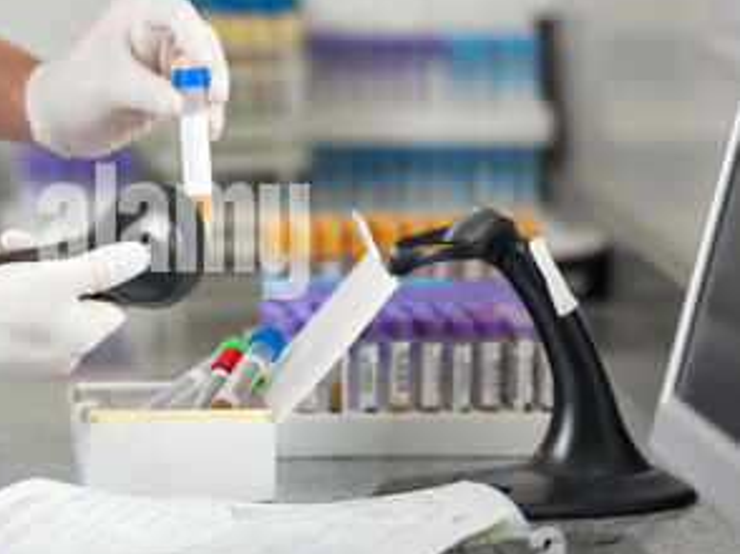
What is the distance between the white latex glove at pixel [26, 313] and the blue-capped test tube at pixel [250, 368], measured point to point (inches)?
5.3 in
what is distance of the blue-capped test tube at pixel [250, 368] to the camera
(in inches)
47.6 in
